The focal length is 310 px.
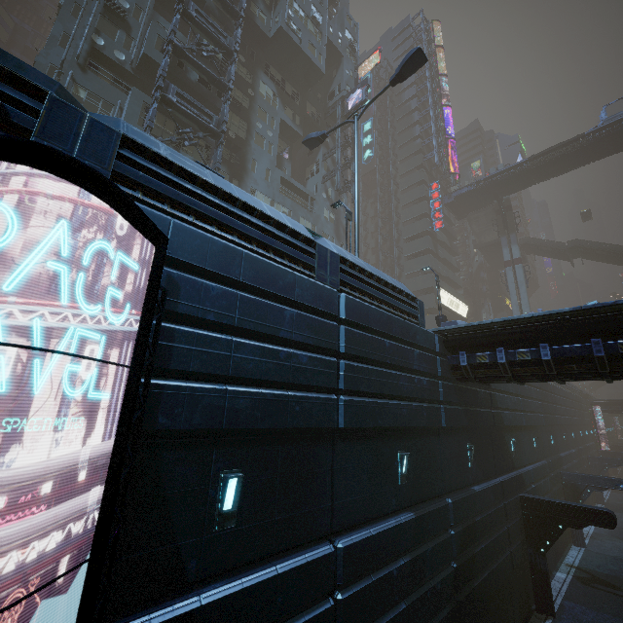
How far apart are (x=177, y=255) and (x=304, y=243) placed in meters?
3.86

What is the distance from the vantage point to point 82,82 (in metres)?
18.3

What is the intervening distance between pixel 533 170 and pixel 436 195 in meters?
12.6

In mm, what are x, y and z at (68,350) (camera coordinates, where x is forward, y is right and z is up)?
(4160, -3244, -527)

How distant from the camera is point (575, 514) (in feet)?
48.0

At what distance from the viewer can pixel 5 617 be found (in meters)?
3.49

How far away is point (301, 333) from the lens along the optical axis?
23.9 feet

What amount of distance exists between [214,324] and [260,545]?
13.8 feet

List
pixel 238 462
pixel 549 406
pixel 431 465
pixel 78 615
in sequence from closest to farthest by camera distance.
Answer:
1. pixel 78 615
2. pixel 238 462
3. pixel 431 465
4. pixel 549 406

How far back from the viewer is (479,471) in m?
13.7

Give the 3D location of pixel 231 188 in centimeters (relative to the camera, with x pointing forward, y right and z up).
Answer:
(747, -193, 295)

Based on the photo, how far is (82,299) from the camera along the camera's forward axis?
14.9 feet

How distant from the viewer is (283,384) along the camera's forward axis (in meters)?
6.70

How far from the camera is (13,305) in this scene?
3.86 m

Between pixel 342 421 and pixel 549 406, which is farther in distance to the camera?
pixel 549 406

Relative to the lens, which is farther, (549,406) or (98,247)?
(549,406)

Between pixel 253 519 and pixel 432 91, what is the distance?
66.7m

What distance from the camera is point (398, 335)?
1048cm

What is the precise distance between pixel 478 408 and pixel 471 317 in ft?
167

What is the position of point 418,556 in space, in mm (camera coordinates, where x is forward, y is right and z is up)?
(8906, 3048, -7000)

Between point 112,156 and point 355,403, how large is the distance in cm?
742

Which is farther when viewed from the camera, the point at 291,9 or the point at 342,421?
the point at 291,9

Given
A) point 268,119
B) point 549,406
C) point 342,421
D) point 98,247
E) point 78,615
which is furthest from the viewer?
point 268,119
